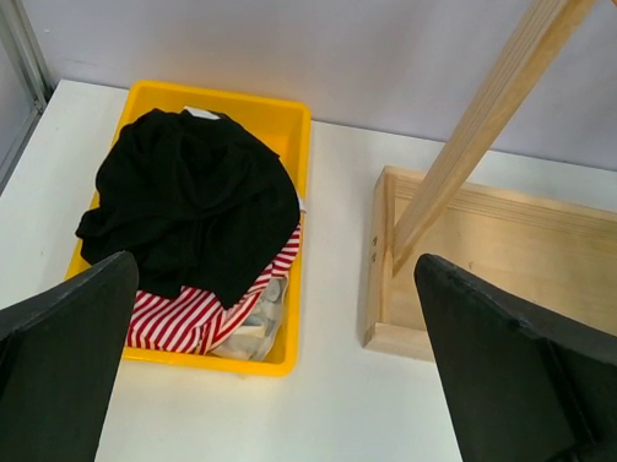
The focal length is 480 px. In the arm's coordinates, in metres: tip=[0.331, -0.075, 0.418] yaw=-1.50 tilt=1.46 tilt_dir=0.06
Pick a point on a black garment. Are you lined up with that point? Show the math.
Black garment: at (199, 199)
Spot straight below the gripper: (227, 442)
Offset right in the picture ≈ -0.046 m
Offset up in the picture ≈ 0.176 m
Picture right, in the arm's axes = (cos(yaw), sin(yaw)) = (cos(-1.50), sin(-1.50)) = (0.071, -0.997)
Picture up, in the arm's axes = (-sin(yaw), cos(yaw)) = (0.997, 0.071)
Move = offset right × picture right + offset up × picture up = -0.046 × (0.071, -0.997) + 0.176 × (0.997, 0.071) = (0.172, 0.058) m
New position = tip + move = (0.331, -0.075) + (0.172, 0.058) = (0.503, -0.017) m
Distance to move = √(0.172² + 0.058²) = 0.182 m
Lined up (within 0.02 m)? 0.182 ≥ 0.02, so no
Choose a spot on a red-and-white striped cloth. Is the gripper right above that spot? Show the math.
Red-and-white striped cloth: at (190, 322)
Spot straight below the gripper: (227, 442)
Offset right in the picture ≈ -0.046 m
Offset up in the picture ≈ 0.091 m
Picture right, in the arm's axes = (cos(yaw), sin(yaw)) = (cos(-1.50), sin(-1.50)) = (0.071, -0.997)
Picture up, in the arm's axes = (-sin(yaw), cos(yaw)) = (0.997, 0.071)
Move = offset right × picture right + offset up × picture up = -0.046 × (0.071, -0.997) + 0.091 × (0.997, 0.071) = (0.087, 0.052) m
New position = tip + move = (0.331, -0.075) + (0.087, 0.052) = (0.418, -0.023) m
Distance to move = √(0.087² + 0.052²) = 0.101 m
Lined up (within 0.02 m)? 0.101 ≥ 0.02, so no
